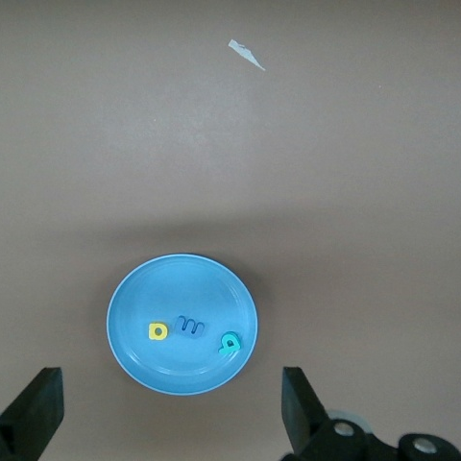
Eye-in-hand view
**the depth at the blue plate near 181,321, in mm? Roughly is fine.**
about 507 millimetres

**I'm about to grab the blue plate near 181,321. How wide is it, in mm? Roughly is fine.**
about 199 millimetres

